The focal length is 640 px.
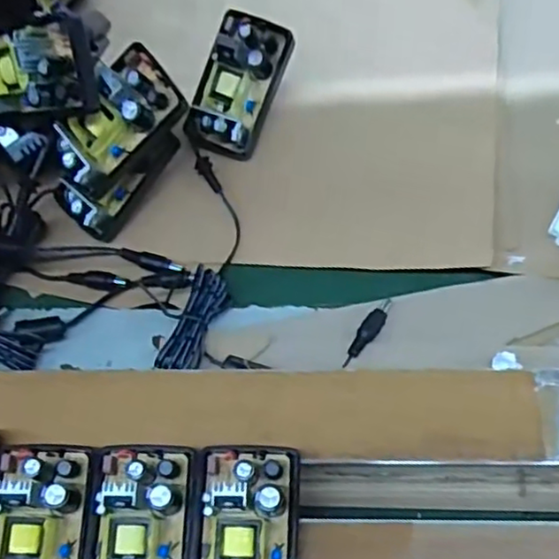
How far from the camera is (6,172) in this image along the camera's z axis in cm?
43.3

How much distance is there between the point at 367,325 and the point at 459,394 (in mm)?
75

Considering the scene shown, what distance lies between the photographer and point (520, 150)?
0.429 m

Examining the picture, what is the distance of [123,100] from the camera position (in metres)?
0.386

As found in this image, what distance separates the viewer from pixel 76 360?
0.395 m

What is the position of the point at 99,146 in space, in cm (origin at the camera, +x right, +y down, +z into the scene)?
(-10.4, -7.2, 39.9)

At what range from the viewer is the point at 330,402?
31.0 cm

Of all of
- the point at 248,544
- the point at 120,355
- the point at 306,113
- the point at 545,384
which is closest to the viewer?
the point at 248,544

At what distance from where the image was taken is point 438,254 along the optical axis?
405 mm

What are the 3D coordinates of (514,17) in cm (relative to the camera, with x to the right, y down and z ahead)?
(15.8, -16.8, 47.4)

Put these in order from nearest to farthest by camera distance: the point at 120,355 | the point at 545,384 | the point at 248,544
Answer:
the point at 248,544, the point at 545,384, the point at 120,355

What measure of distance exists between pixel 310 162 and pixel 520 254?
146mm

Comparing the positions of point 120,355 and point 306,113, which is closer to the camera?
point 120,355

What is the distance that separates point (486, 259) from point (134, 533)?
25.8 centimetres

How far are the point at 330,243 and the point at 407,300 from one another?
64mm

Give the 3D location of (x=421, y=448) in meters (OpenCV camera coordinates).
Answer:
(0.071, 0.085, 0.309)

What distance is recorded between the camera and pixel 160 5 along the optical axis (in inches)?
19.89

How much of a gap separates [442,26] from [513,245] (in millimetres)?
166

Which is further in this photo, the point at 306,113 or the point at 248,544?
the point at 306,113

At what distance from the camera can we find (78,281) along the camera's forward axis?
0.420 m

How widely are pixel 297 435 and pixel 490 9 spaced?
0.332 meters

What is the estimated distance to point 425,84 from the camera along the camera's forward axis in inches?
18.15

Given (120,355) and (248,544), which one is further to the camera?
(120,355)
